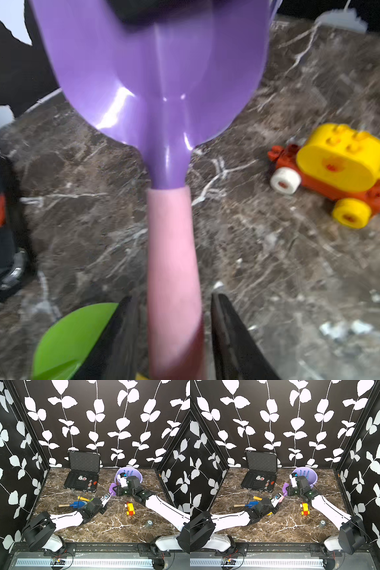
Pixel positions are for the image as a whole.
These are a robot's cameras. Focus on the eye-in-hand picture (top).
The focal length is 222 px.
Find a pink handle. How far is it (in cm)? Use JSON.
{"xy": [172, 260], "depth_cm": 7.7}
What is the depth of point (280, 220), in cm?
23.4
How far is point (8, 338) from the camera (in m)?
0.211
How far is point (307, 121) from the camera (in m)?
0.305
